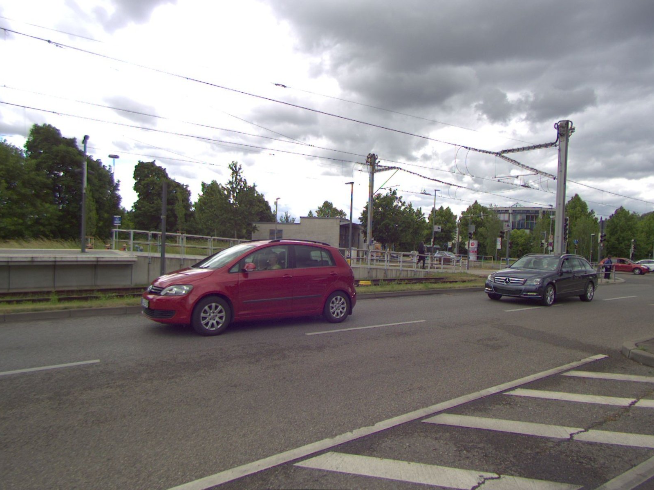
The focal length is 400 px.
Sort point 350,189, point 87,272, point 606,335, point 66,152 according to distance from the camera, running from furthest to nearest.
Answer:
1. point 66,152
2. point 350,189
3. point 87,272
4. point 606,335

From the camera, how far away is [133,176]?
137ft

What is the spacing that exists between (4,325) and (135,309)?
2218 mm

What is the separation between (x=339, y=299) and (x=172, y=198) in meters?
35.9

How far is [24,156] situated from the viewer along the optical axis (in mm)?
31321

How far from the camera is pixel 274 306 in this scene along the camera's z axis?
7.10 meters

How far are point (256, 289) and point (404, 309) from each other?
4039 millimetres

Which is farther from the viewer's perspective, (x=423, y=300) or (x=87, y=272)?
(x=87, y=272)

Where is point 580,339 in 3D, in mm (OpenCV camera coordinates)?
(4303, 1546, 7040)

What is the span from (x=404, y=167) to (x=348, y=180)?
1169 centimetres

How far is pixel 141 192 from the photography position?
132 feet

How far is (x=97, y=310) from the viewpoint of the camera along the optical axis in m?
7.76

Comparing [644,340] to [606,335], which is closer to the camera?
[644,340]

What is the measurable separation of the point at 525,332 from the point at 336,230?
29302 mm

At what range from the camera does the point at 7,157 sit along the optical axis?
2798 centimetres

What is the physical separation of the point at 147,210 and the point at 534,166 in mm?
33056

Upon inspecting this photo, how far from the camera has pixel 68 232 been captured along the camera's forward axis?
3389 cm

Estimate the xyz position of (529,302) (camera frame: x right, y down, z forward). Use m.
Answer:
(5.71, 1.57, 11.62)

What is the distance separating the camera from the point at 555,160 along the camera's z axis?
2152cm

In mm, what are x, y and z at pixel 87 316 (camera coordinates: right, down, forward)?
(-4560, 1303, 7445)

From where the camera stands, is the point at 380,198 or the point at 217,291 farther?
the point at 380,198

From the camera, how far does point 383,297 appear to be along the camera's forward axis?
1185 centimetres

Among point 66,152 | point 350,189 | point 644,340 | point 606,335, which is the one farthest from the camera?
point 66,152
